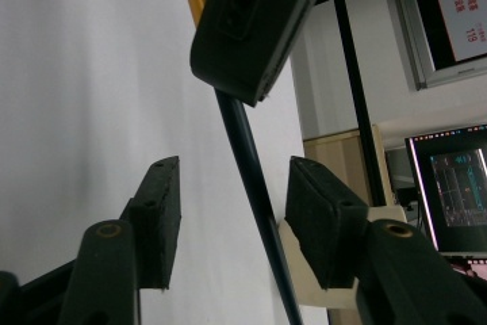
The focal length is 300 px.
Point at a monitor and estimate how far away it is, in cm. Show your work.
Location: (452, 155)
Opposite edges: (449, 131), (470, 256)
Size in the image = sqrt((470 - 449)^2 + (256 - 131)^2) = 127 px
Physical size ≈ 62.0 cm
Distance from the camera = focal length * physical size / size in the image = 300 * 62.0 / 127 = 146.5 cm
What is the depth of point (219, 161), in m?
0.214
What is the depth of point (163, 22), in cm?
18.1
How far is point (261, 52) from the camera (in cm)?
7.8
